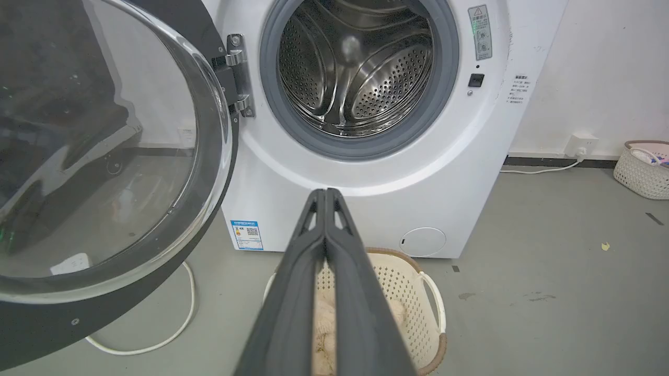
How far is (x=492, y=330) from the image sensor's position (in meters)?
0.553

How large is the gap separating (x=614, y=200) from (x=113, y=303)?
147.7cm

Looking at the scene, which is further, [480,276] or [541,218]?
[541,218]

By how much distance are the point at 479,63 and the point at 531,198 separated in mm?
761

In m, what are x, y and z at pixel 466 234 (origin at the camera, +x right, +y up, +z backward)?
(0.333, -0.130, -0.623)

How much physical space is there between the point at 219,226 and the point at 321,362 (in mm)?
528

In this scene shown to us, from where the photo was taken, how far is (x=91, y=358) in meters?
0.502

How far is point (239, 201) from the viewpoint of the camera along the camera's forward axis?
23.41 inches

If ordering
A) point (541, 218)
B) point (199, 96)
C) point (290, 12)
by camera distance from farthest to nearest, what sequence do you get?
point (541, 218), point (290, 12), point (199, 96)

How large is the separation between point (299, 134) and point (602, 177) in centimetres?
132.7

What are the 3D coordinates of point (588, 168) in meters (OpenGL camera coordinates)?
(1.142, 0.059, -1.081)

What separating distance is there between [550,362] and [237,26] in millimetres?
875

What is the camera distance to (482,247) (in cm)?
74.7

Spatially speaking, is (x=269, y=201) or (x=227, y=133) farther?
(x=269, y=201)

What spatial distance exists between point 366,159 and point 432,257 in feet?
1.257

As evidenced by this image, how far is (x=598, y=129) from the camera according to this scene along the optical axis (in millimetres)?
995

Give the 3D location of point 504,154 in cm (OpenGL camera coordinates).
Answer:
(33.5, 5.3, -48.8)

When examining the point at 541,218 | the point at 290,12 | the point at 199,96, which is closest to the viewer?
the point at 199,96

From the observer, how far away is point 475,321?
572mm

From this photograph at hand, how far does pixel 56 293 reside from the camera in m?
0.204

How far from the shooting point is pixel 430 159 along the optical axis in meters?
0.522

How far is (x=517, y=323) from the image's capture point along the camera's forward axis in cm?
56.4

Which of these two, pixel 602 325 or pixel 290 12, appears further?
pixel 602 325
